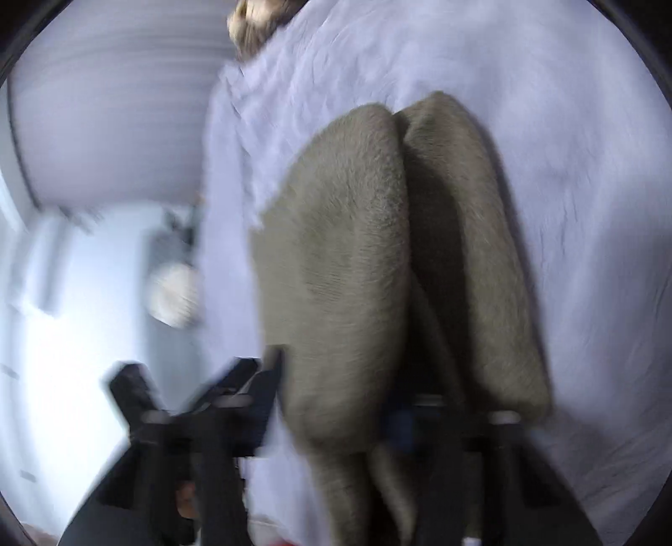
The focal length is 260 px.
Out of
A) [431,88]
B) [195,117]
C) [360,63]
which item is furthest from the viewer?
[195,117]

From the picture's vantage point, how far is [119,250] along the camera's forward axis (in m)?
1.484

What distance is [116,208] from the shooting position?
157.1 cm

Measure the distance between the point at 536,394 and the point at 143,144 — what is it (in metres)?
2.056

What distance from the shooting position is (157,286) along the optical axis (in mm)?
1331

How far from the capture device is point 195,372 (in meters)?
1.307

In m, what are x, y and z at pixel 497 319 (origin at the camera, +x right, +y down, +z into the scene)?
(0.076, 0.015, 0.102)

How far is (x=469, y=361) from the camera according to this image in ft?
0.364

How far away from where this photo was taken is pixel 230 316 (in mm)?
683

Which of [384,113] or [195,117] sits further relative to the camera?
[195,117]

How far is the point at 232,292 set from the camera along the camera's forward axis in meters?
0.659

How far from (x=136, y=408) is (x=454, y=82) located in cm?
29.3

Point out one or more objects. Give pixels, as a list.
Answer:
- garment [348, 234]

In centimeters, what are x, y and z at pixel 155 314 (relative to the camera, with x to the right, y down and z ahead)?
(-105.6, 16.7, 130.1)

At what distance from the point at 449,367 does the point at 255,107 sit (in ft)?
1.885

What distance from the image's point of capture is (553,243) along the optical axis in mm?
79

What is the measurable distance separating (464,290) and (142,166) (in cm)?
212.5

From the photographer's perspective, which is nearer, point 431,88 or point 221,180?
point 431,88
